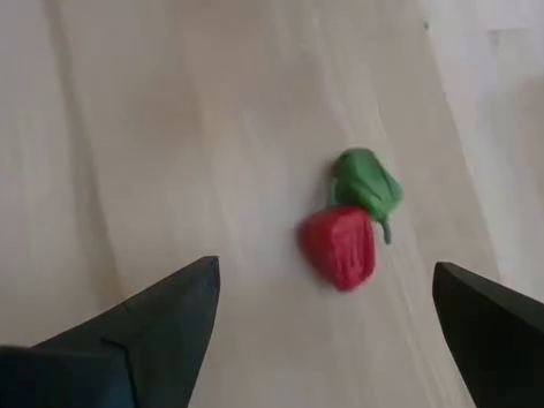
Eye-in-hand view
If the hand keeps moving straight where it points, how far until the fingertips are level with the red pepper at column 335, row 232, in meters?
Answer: 0.041 m
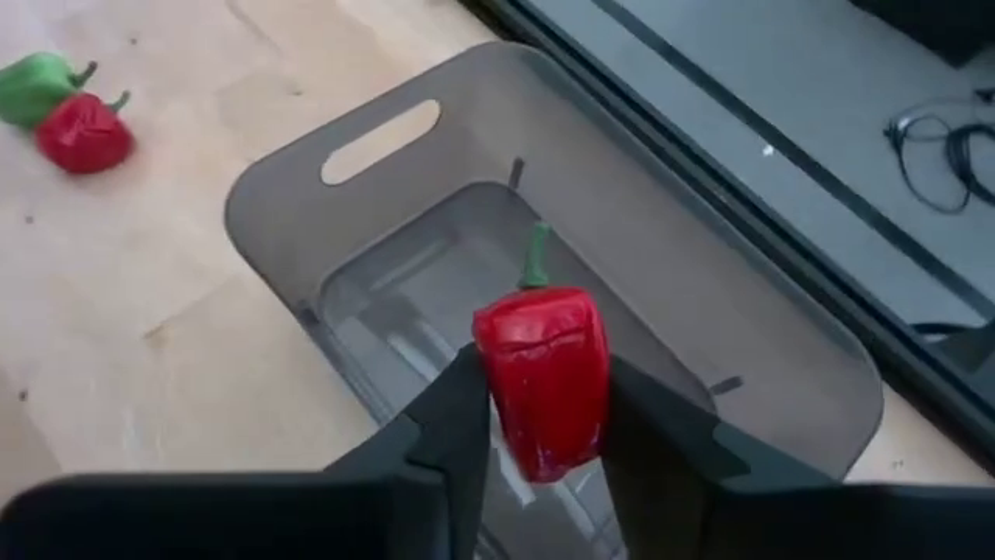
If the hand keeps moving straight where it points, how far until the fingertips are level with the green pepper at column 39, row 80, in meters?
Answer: 0.155 m
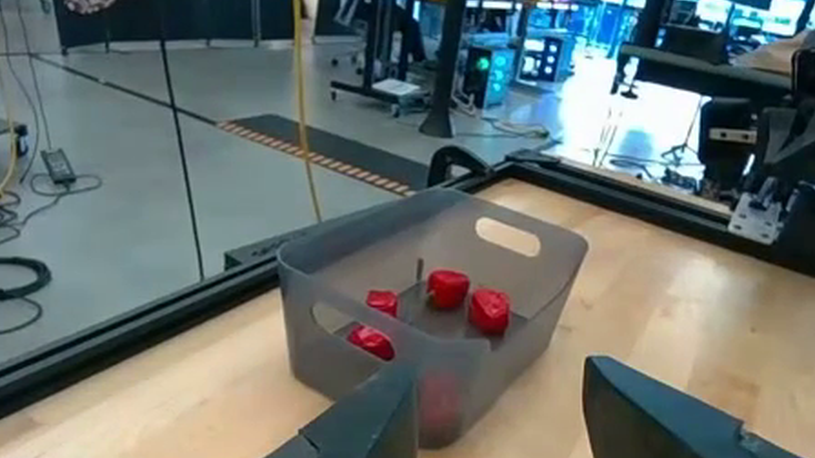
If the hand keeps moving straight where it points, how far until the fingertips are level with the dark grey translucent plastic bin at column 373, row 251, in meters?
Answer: 0.318 m
